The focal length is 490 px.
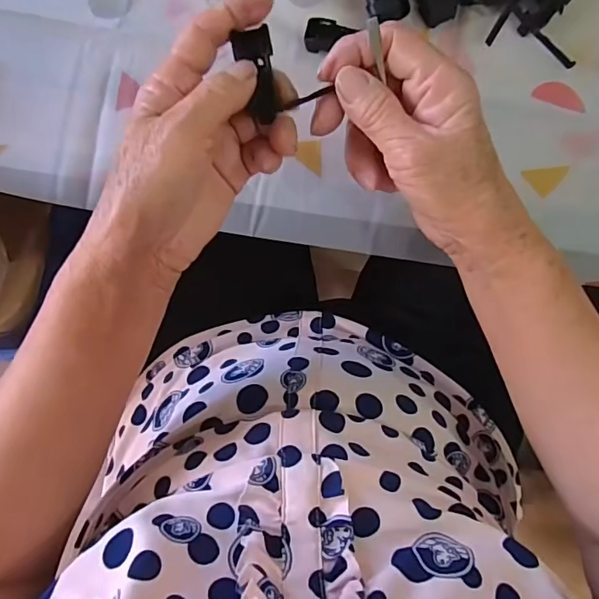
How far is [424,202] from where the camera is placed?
24.6cm

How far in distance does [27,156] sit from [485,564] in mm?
378

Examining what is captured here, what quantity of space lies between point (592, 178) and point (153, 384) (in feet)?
1.227

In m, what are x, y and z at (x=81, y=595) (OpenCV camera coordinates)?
(-0.103, 0.140, 0.235)

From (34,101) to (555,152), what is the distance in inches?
14.85

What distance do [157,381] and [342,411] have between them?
17.6cm

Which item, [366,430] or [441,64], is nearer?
[441,64]

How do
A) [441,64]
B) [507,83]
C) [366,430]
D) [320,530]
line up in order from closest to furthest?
[441,64] < [320,530] < [366,430] < [507,83]

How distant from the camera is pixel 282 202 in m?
0.353

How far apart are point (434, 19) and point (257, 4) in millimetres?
167

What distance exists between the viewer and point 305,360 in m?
0.346

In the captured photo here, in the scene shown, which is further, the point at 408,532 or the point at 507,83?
the point at 507,83

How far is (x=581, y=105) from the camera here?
353mm

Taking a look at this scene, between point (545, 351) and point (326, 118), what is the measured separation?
0.175 m

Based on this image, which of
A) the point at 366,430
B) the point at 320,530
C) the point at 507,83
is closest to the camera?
the point at 320,530

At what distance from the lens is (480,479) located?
34.4cm

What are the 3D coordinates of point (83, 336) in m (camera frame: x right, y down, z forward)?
(-0.111, 0.019, 0.247)

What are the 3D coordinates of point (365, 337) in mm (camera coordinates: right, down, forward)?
(57, 32, 420)

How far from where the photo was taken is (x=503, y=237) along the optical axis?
247mm

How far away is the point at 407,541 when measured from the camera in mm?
260

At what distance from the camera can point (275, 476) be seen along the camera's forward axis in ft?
0.865

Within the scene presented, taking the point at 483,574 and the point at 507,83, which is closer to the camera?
the point at 483,574

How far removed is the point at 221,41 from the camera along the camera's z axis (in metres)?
0.248
